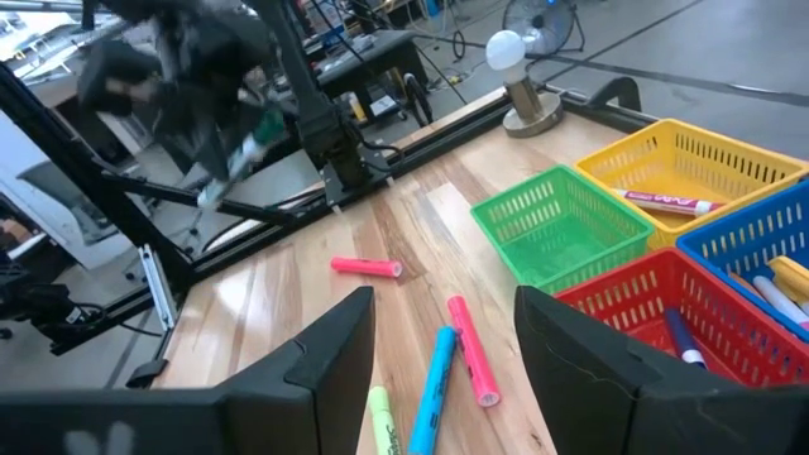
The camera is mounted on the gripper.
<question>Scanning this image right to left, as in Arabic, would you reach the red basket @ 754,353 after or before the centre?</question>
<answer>before</answer>
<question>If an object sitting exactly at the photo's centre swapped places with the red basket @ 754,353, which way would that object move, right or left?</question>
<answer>right</answer>
